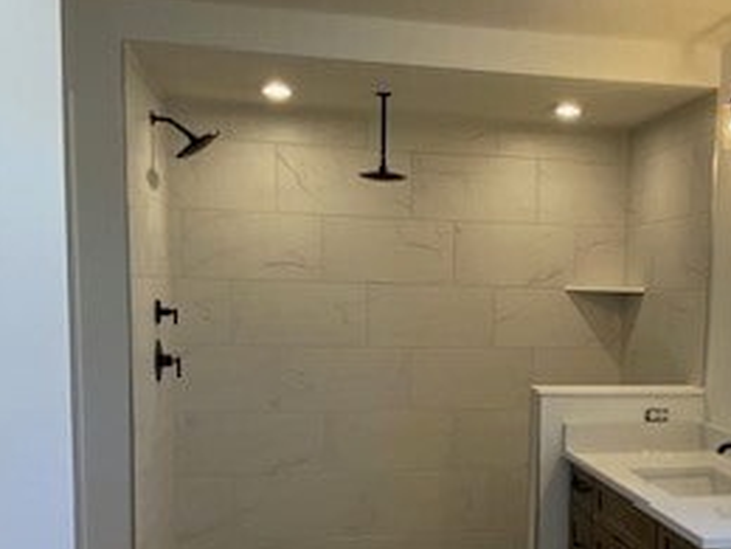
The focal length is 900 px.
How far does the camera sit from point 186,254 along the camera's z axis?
13.8 ft

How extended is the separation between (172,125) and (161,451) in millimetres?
1305

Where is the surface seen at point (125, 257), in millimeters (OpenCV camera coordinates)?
(-753, -36, 3148)

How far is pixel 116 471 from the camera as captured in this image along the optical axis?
3137 millimetres

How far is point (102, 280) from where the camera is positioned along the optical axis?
123 inches

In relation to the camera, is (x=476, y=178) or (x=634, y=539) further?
(x=476, y=178)

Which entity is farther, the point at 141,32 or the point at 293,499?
the point at 293,499

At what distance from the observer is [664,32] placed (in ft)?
10.3

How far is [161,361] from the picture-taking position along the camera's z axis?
12.1ft

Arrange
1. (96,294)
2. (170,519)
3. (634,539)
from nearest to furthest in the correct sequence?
(634,539)
(96,294)
(170,519)

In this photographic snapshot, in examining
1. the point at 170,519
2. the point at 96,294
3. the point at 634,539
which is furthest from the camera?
the point at 170,519

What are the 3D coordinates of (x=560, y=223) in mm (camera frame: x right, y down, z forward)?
(939, -238, 4296)

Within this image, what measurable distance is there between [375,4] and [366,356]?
1.73 metres

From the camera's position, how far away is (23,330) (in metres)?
1.69

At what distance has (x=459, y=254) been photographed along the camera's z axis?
14.1 ft

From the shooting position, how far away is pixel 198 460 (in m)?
4.20

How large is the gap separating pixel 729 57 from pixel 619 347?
156cm

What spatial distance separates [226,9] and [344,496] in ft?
7.19

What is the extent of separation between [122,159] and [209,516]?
178cm

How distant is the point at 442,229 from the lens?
14.1ft

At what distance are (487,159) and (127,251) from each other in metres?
1.82

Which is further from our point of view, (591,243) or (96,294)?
(591,243)

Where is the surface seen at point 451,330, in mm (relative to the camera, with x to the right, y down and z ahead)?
(415, 273, 4297)
